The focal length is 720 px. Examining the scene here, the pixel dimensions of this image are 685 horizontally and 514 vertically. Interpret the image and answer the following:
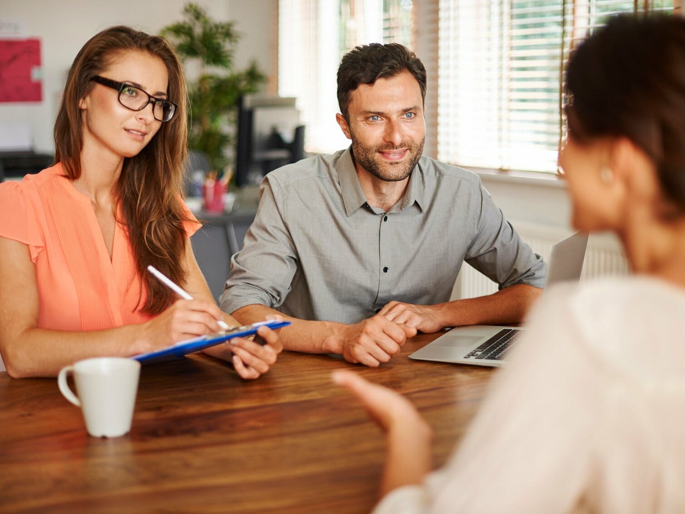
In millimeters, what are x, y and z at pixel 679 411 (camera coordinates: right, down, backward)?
(263, 120, -562)

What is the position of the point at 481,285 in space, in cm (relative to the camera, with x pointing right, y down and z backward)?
(76, 16, -395)

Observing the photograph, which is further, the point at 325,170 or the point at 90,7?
the point at 90,7

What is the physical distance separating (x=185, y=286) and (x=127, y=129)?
0.37 metres

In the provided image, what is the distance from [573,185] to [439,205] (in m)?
1.27

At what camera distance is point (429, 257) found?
190cm

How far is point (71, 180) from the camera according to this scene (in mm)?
1599

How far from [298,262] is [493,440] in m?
1.33

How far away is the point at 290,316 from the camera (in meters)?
1.65

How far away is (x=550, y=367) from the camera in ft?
1.87

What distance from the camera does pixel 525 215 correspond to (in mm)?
3708

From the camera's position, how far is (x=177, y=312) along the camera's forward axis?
1229mm

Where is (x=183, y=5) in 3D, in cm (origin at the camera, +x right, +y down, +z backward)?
(-142, -225, -644)

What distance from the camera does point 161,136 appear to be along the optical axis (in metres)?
1.74

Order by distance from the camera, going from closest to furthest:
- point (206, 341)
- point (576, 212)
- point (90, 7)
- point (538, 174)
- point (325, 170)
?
point (576, 212) → point (206, 341) → point (325, 170) → point (538, 174) → point (90, 7)

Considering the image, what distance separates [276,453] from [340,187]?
3.40ft

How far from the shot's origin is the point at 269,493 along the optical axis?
85 centimetres

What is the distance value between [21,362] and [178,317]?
29cm

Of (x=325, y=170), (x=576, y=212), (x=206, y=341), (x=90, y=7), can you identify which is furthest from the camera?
(x=90, y=7)

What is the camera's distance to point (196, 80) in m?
6.45

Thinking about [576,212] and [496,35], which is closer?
[576,212]

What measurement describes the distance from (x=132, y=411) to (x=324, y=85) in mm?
5124
